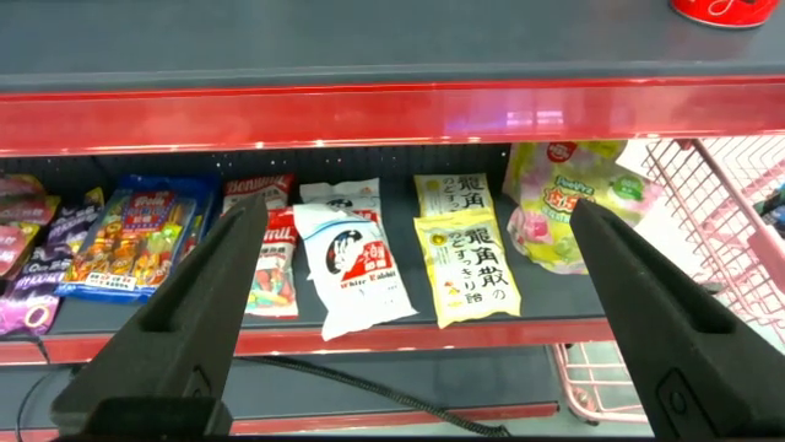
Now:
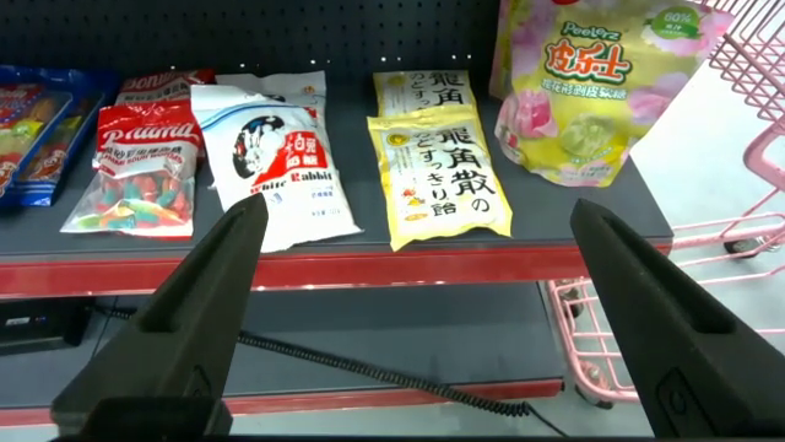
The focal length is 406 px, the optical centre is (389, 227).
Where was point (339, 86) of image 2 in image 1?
[387, 183]
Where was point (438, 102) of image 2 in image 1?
[465, 205]
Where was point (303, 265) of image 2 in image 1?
[377, 338]
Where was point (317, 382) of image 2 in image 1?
[363, 405]
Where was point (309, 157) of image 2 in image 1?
[380, 261]
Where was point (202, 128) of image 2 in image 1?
[304, 237]
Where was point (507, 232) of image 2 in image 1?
[518, 313]
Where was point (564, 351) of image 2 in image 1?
[560, 381]
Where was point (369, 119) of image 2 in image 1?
[415, 220]
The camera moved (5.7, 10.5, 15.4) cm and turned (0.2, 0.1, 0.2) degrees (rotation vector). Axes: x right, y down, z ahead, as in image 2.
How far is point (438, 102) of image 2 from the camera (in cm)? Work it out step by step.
Same point in image 1: (465, 205)
Lens distortion: small
Corrected for the turn = (465, 205) rotated by (-0.2, -0.1, -0.2) degrees = (464, 206)
Disparity in y = 206 - 102 = 104 px
Pixels from centre = 206 - 227 = -21 px
Depth = (focal length * move down - pixels from centre * move ahead) / disparity = (406 * 10.5 - (-21) * 15.4) / 104 = (4263 - (-323.4)) / 104 = 4586.4 / 104 = 44.1 cm
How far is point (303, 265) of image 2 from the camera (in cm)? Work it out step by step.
Same point in image 1: (377, 338)
Lens distortion: small
Corrected for the turn = (377, 338) rotated by (-0.2, -0.1, -0.2) degrees = (377, 340)
Disparity in y = 340 - 265 = 75 px
Pixels from centre = 340 - 227 = 113 px
Depth = (focal length * move down - pixels from centre * move ahead) / disparity = (406 * 10.5 - 113 * 15.4) / 75 = (4263 - 1740.2) / 75 = 2522.8 / 75 = 33.6 cm
